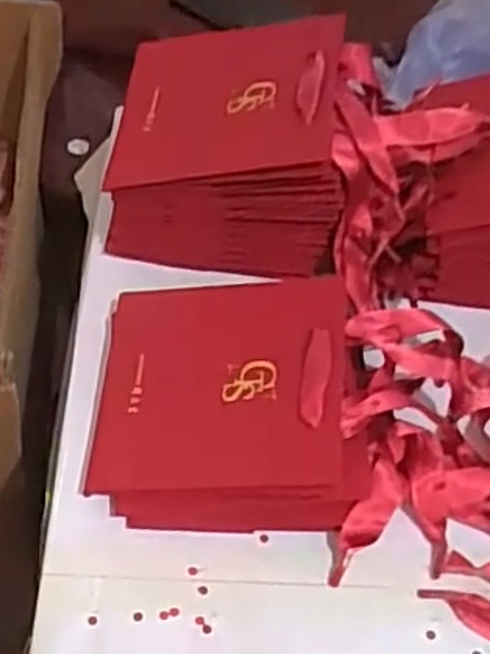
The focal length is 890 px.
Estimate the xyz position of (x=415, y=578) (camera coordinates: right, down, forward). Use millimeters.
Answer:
(93, 136, 478)

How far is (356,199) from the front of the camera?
567 mm

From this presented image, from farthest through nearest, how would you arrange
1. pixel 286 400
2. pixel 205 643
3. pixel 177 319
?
pixel 177 319, pixel 286 400, pixel 205 643

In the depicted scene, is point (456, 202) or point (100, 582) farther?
point (456, 202)

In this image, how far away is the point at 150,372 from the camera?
52.2 cm

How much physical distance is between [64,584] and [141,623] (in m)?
0.046

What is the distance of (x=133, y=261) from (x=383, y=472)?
0.225 m

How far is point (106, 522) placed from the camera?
0.480 meters

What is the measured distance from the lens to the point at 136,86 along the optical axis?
625mm

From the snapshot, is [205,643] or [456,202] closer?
[205,643]

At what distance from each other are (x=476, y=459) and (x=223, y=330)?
16.4cm

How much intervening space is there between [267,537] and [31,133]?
0.415 metres

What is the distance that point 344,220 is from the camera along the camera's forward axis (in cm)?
56.7

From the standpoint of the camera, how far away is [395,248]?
1.932 ft

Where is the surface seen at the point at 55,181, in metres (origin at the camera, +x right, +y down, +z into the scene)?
(-0.158, -0.119, 0.753)

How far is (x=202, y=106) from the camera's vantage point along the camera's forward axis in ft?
1.947

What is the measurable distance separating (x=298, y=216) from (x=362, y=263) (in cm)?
5.2

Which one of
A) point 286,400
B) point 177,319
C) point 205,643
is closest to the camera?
point 205,643

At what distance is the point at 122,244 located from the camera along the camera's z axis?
599mm

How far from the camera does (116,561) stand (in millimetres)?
465

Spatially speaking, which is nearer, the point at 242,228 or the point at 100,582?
the point at 100,582

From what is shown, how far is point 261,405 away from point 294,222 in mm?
139

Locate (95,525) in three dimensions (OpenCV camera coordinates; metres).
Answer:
(-0.082, 0.109, 0.478)
